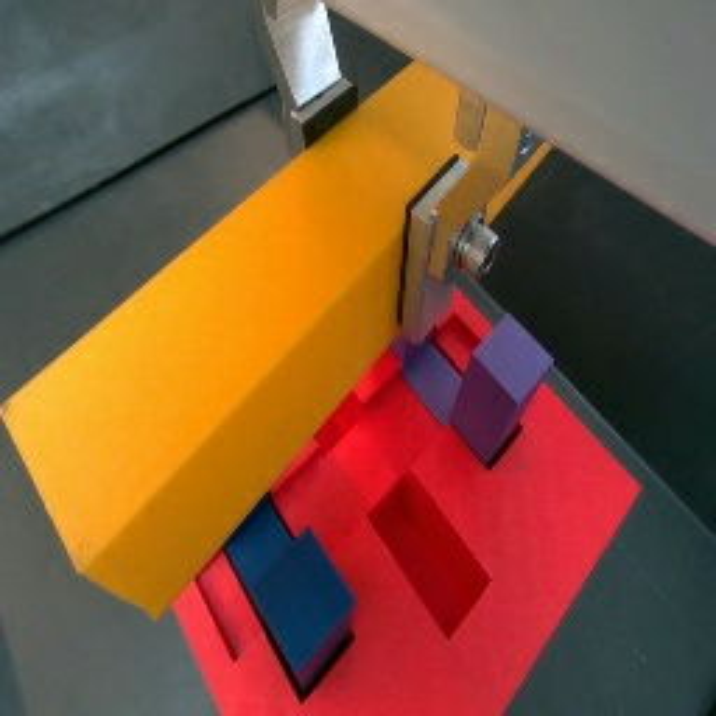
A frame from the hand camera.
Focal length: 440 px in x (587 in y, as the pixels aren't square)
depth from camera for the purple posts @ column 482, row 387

22.5 centimetres

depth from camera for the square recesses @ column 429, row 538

27.1 centimetres

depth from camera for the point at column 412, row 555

27.4 centimetres

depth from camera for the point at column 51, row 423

8.4 centimetres

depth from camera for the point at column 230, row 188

42.1 centimetres

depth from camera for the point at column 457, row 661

21.0 centimetres

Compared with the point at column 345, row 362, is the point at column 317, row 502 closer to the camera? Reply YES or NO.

NO

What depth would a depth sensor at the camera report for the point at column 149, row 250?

38.5 centimetres

